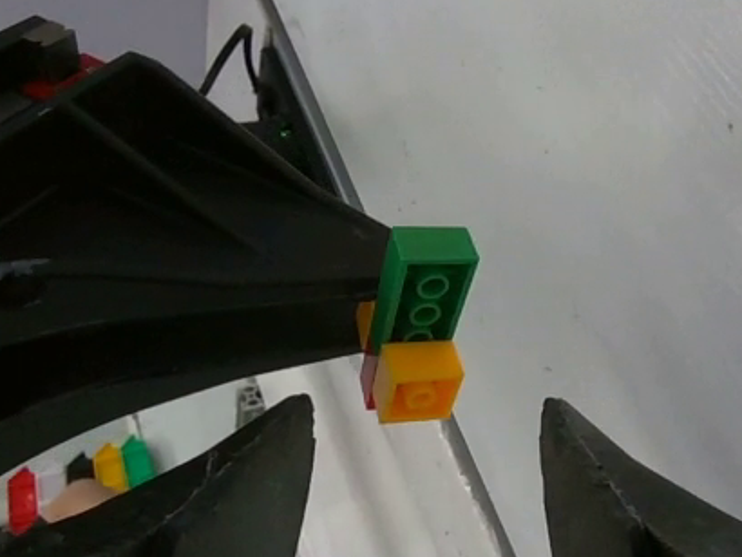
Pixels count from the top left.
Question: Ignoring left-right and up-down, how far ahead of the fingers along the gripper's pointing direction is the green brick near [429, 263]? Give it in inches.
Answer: 0.5 inches

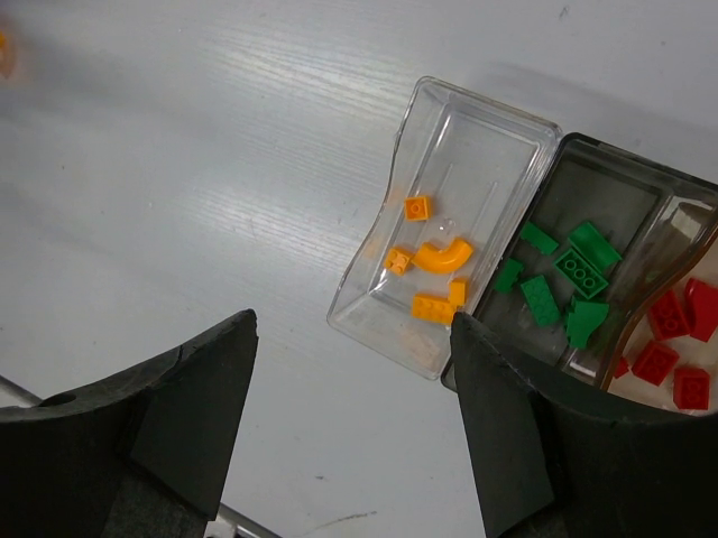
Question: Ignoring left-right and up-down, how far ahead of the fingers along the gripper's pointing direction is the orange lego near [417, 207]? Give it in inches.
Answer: 5.7 inches

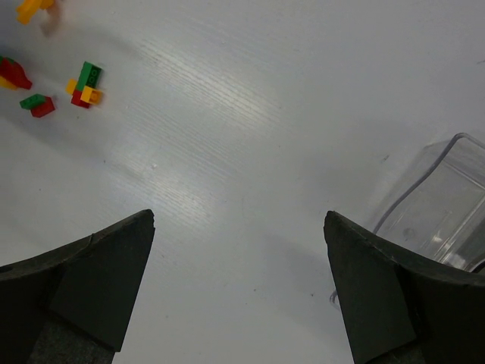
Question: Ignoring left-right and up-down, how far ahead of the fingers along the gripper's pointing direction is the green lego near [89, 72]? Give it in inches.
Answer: 8.1 inches

